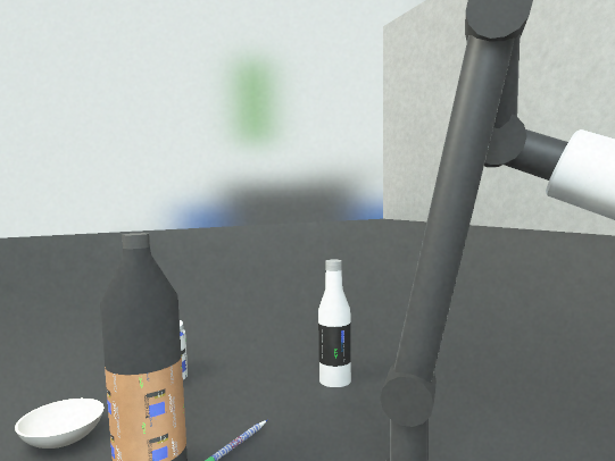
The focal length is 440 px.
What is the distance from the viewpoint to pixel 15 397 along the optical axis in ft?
2.559

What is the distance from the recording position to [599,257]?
88.63 inches

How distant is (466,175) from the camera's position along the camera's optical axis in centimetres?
42.8

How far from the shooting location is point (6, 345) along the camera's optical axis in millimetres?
1066

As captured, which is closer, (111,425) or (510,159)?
(510,159)

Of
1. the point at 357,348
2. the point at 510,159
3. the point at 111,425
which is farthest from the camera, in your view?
the point at 357,348

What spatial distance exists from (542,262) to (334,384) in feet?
5.629

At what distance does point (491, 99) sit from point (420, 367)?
277mm

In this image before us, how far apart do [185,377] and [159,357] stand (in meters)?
0.369

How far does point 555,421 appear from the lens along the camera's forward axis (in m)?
0.658

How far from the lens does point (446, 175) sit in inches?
17.18

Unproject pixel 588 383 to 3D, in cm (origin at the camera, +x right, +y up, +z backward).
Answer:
(51.3, -28.0, -78.9)

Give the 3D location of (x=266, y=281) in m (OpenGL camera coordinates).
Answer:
(-0.170, -0.211, -1.808)

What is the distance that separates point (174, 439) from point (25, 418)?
11.25 inches

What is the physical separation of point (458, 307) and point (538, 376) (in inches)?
20.23

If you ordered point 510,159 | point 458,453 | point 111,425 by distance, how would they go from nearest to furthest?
1. point 510,159
2. point 111,425
3. point 458,453

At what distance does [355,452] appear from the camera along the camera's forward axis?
1.937 feet

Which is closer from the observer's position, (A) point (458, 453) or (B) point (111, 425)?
(B) point (111, 425)

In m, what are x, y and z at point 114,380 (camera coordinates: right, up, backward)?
(-0.221, -0.172, -0.496)

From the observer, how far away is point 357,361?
36.05 inches

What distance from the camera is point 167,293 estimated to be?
51.5 cm

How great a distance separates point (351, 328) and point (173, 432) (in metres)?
0.684
